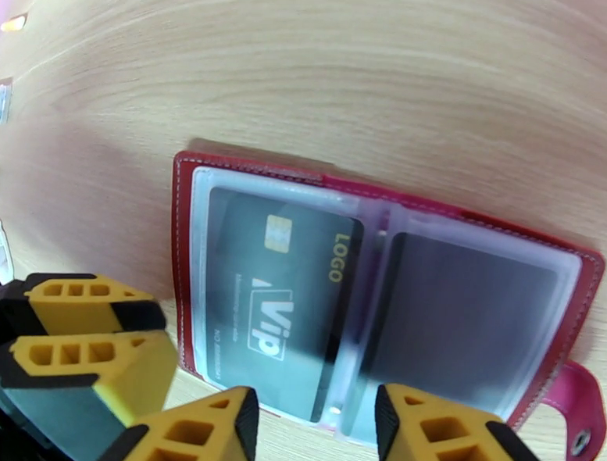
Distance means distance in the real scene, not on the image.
Prompt: What is the direct line distance between pixel column 462, row 29 and pixel column 396, row 127?
Response: 4.0 centimetres

Prompt: What is the direct line distance between the VIP card at pixel column 278, row 305 and pixel column 490, row 247?
Response: 6.8 centimetres

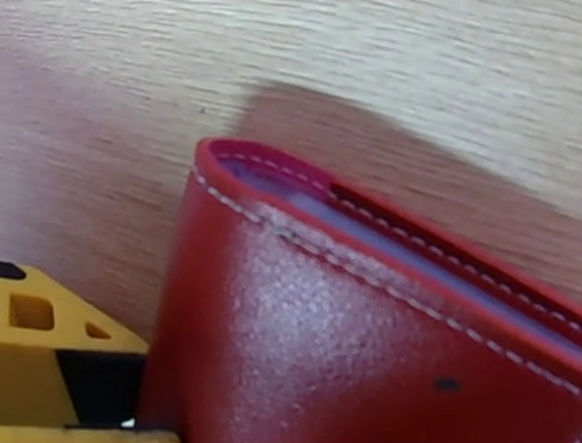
Prompt: What is the direct line distance between the card holder at pixel column 369, row 376 and pixel column 43, row 438?
Response: 5.3 centimetres

Prompt: What is the direct line distance between pixel column 342, row 38 and pixel column 187, row 384?
Response: 6.1 centimetres

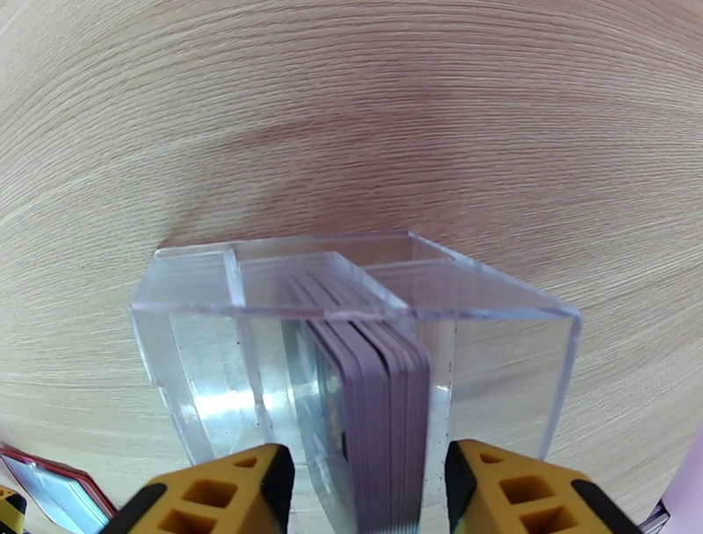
Prompt: What is the direct line distance between pixel column 398, row 423 and the cards at pixel column 378, row 369?
Response: 1.2 centimetres

Prompt: What is the direct line distance between pixel column 542, row 421 and pixel column 125, row 28?
Response: 24.4 centimetres

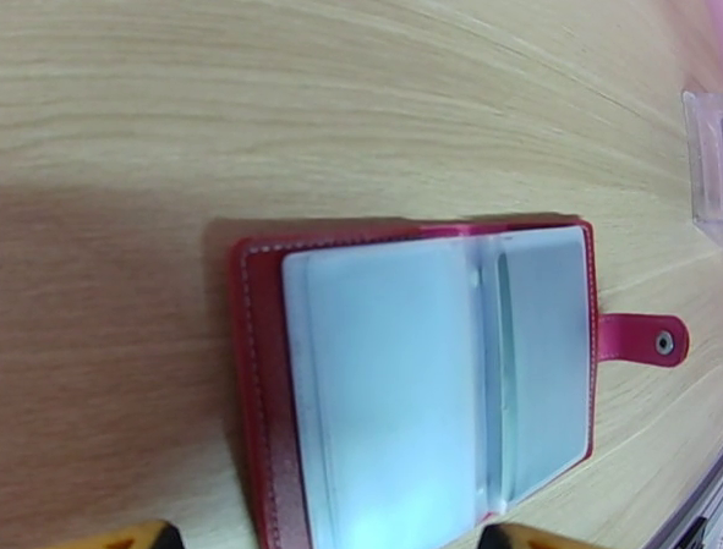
Prompt: What is the direct line distance between the open card holder at pixel column 401, row 405 and pixel column 689, row 54?
Response: 43.1 centimetres

Prompt: What is the direct line distance between pixel column 126, row 177 and pixel column 664, row 274?
Response: 28.8 centimetres

